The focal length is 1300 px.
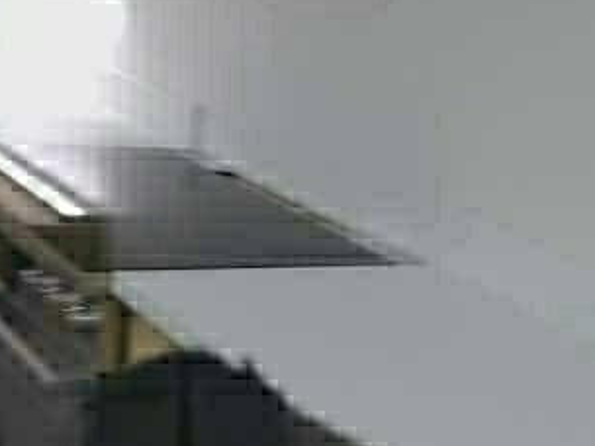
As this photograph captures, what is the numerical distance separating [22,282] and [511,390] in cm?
81.3

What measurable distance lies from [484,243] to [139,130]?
1083 millimetres

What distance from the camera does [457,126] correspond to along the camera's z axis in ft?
6.41

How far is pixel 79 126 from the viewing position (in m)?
2.72

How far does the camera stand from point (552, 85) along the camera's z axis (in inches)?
70.46

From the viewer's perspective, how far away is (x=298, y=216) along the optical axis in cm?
222.2

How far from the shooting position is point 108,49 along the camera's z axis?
115.96 inches

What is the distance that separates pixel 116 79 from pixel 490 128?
123.3cm

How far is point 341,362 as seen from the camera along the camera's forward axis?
5.000 feet

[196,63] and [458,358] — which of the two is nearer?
[458,358]

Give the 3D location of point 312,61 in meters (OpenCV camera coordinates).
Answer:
(0.024, -0.277, 2.268)

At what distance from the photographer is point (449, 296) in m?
1.85

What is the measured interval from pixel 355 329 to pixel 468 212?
1.219 ft

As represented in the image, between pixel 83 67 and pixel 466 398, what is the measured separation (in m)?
1.81

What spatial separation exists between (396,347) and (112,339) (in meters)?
0.40

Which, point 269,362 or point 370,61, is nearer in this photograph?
point 269,362

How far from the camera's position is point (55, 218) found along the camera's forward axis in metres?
2.00

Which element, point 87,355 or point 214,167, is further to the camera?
point 214,167

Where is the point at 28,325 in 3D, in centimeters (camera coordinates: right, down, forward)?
(-41.1, 15.6, 195.1)

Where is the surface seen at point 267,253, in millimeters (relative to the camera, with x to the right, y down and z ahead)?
(-46, 46, 1976)

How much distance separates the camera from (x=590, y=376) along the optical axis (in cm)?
160.4
